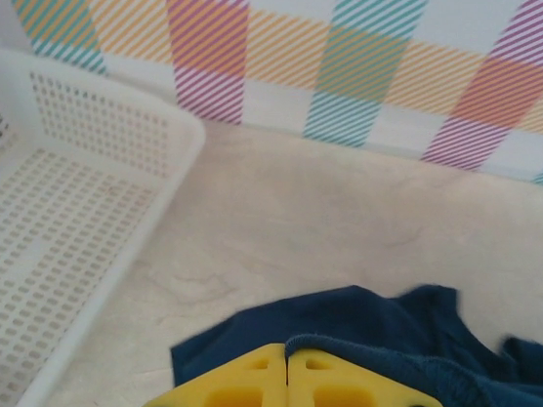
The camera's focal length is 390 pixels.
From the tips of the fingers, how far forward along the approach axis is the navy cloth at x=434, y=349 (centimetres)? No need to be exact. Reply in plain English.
Counting only the direction the gripper points, the navy cloth at x=434, y=349 is ahead of the jaw tips by 23 centimetres.
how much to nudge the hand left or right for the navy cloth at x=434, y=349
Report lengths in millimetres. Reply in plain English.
To be in line with the navy cloth at x=434, y=349, the fingertips should slide 155 millimetres to the right.
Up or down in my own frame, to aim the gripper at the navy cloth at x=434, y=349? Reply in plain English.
In gripper coordinates, pointing straight at the navy cloth at x=434, y=349 requires the gripper to move down.
